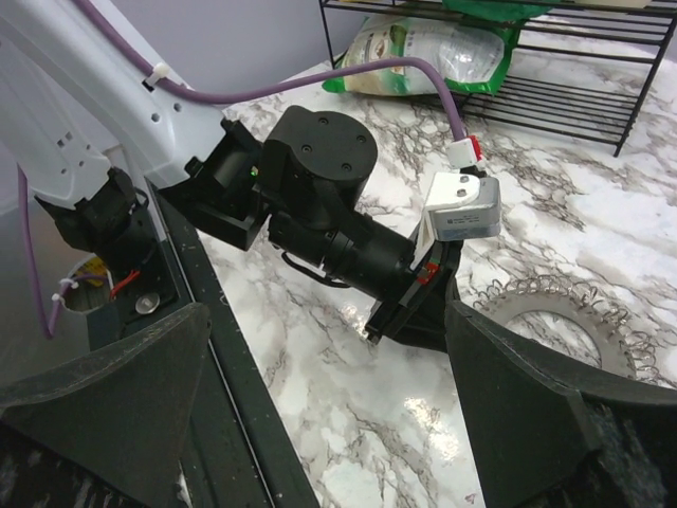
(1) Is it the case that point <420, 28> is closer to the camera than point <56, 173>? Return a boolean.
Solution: False
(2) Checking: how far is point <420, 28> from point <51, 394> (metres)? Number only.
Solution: 0.611
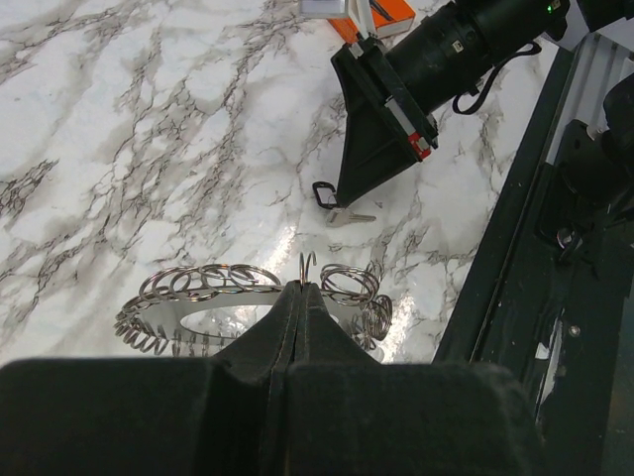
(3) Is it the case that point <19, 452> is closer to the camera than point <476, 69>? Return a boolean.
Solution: True
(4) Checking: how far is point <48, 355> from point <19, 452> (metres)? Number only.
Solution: 0.314
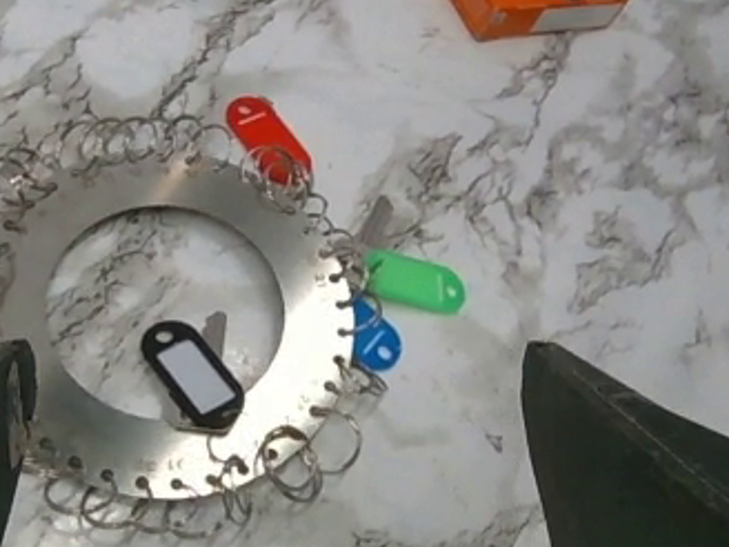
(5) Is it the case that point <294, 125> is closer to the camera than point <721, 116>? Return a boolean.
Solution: True
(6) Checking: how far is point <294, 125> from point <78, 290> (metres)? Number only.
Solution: 0.128
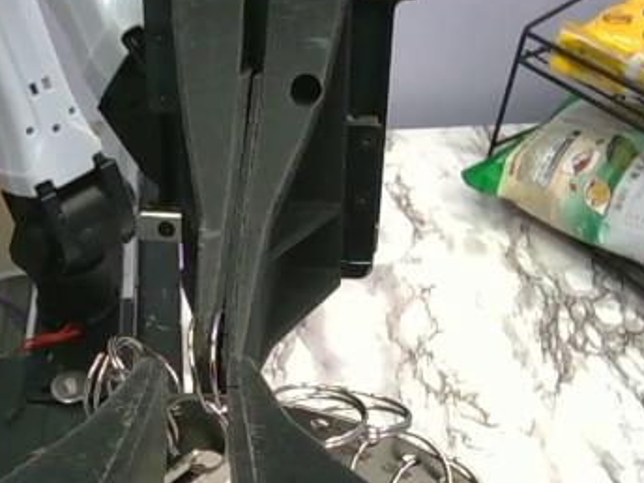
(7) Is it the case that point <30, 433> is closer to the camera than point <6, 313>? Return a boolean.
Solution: True
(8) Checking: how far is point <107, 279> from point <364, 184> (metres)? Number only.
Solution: 0.393
